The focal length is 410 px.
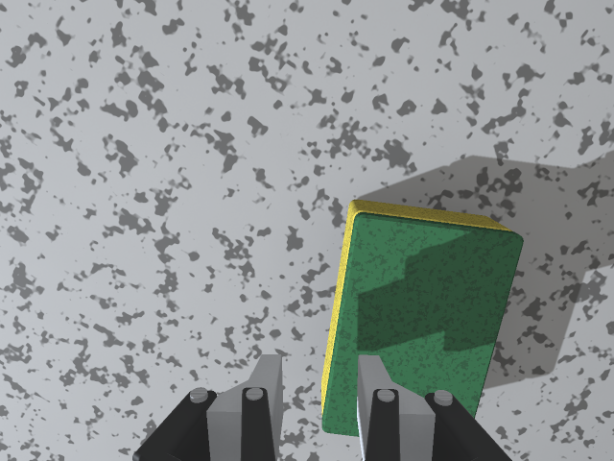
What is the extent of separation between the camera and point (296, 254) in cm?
18.0

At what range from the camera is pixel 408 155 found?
168 mm

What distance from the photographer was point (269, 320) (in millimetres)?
189

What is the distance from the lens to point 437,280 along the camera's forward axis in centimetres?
14.8

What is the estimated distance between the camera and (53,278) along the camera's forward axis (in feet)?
0.611

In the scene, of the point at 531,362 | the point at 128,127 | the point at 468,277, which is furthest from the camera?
the point at 531,362

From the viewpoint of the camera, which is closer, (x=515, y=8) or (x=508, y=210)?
(x=515, y=8)

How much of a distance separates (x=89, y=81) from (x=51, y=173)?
43 mm

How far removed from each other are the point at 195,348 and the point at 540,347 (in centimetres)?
16.1

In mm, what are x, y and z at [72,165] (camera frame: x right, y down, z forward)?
(-99, -27, 172)

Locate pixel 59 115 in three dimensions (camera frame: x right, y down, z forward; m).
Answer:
(-0.101, -0.047, 0.167)

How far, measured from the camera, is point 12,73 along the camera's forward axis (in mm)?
163

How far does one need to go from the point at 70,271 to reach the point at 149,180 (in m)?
0.058

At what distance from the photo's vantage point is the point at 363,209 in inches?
5.95

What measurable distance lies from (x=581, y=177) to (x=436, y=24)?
8.6cm

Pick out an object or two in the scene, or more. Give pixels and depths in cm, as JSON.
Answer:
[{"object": "sponge", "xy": [416, 303], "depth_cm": 15.1}]

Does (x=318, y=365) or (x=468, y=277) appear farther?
(x=318, y=365)

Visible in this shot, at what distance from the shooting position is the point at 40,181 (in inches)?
6.87
